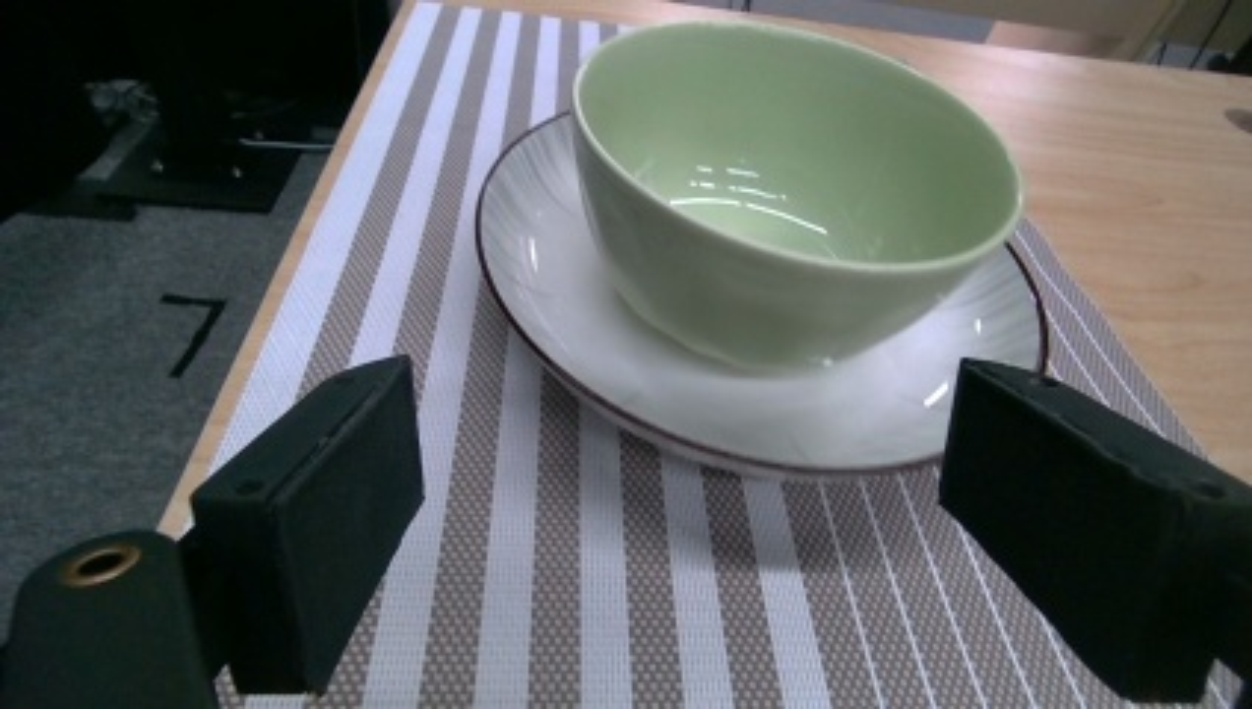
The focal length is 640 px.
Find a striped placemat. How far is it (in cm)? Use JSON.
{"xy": [615, 577], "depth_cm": 15.6}
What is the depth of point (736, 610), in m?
0.155
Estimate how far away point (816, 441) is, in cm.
18.2
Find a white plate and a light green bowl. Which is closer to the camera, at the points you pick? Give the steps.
White plate: pixel (848, 418), depth: about 19.2 cm
Light green bowl: pixel (801, 184), depth: about 23.0 cm
Compare the depths: 19.2 < 23.0
Answer: white plate
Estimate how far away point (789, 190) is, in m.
0.233
